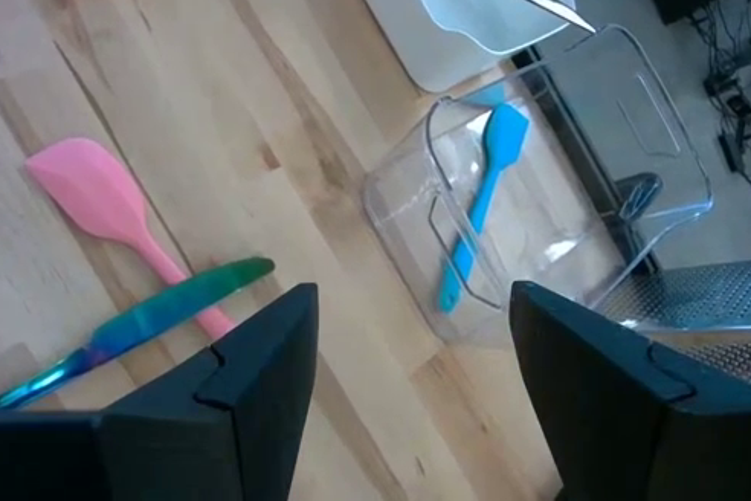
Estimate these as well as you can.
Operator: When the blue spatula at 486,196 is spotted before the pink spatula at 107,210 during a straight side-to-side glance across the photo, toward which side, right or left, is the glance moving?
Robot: left
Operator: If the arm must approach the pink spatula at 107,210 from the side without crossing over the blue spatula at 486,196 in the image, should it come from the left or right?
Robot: left
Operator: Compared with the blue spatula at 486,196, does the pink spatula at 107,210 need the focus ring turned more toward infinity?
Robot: no
